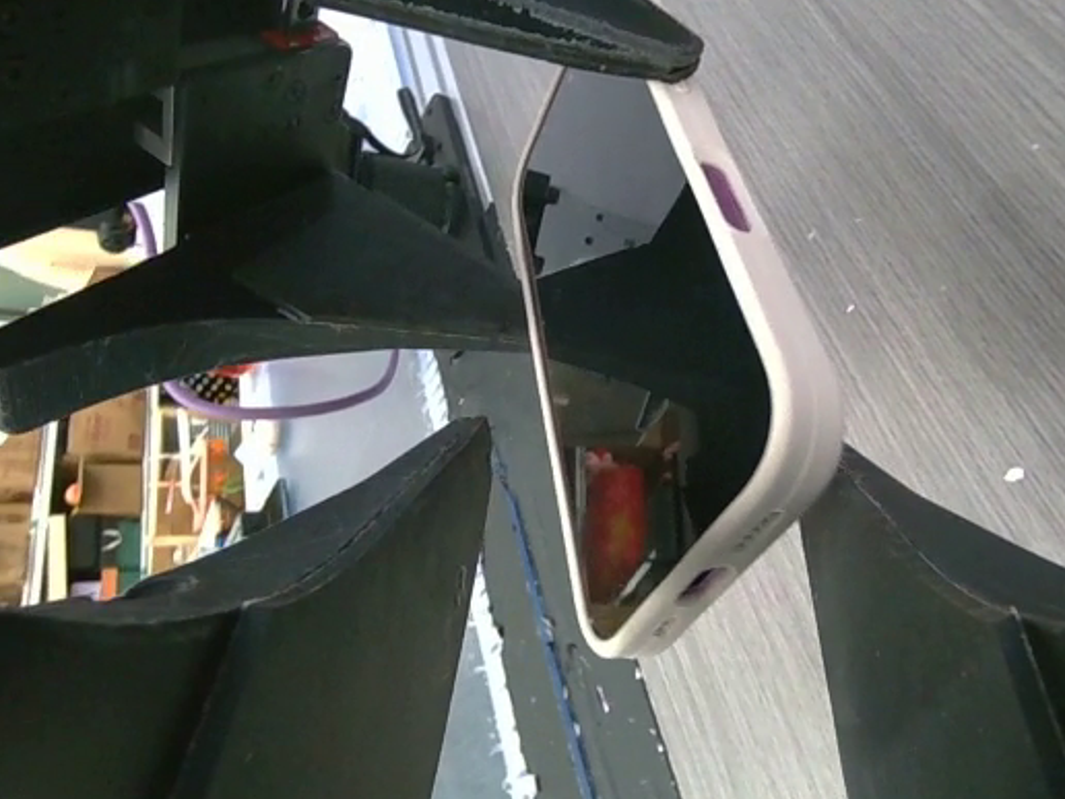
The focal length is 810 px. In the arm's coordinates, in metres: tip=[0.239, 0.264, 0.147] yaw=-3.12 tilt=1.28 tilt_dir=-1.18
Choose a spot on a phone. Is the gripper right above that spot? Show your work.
Phone: pixel (686, 374)
Spot straight below the gripper: (640, 445)
Error right in the picture ≈ 0.024 m
Error up in the picture ≈ 0.008 m
Picture right, in the arm's axes = (cos(yaw), sin(yaw)) = (cos(-3.12), sin(-3.12)) = (-1.000, -0.022)
Picture up, in the arm's axes = (-sin(yaw), cos(yaw)) = (0.022, -1.000)
Move = error right × picture right + error up × picture up = 0.024 × (-1.000, -0.022) + 0.008 × (0.022, -1.000) = (-0.024, -0.009) m
New position = tip + move = (0.239, 0.264) + (-0.024, -0.009) = (0.215, 0.255) m
Length of the move = √((-0.024)² + (-0.009)²) = 0.026 m
Lined up (within 0.02 m)? 0.026 ≥ 0.02, so no
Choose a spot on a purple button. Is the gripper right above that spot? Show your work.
Purple button: pixel (719, 182)
Spot straight below the gripper: (640, 445)
Error right in the picture ≈ 0.028 m
Error up in the picture ≈ 0.040 m
Picture right, in the arm's axes = (cos(yaw), sin(yaw)) = (cos(-3.12), sin(-3.12)) = (-1.000, -0.022)
Picture up, in the arm's axes = (-sin(yaw), cos(yaw)) = (0.022, -1.000)
Move = error right × picture right + error up × picture up = 0.028 × (-1.000, -0.022) + 0.040 × (0.022, -1.000) = (-0.027, -0.041) m
New position = tip + move = (0.239, 0.264) + (-0.027, -0.041) = (0.212, 0.223) m
Length of the move = √((-0.027)² + (-0.041)²) = 0.049 m
Lined up (within 0.02 m)? 0.049 ≥ 0.02, so no
